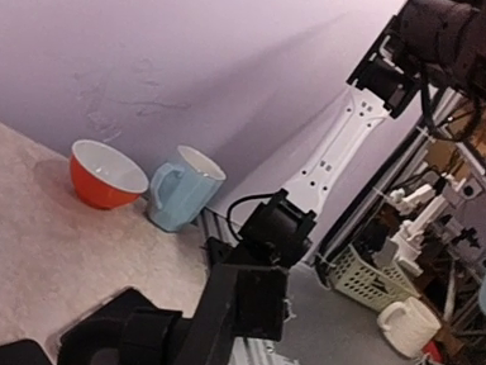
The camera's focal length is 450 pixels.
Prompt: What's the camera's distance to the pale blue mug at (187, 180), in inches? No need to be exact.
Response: It's about 24 inches away.

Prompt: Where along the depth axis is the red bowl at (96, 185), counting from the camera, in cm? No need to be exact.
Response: Maybe 55 centimeters.

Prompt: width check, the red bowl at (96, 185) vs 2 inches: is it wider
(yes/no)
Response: yes

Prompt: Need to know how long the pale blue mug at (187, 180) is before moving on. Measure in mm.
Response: 125 millimeters.

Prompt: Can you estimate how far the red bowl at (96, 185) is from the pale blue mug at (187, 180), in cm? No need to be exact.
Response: That's roughly 13 centimeters.

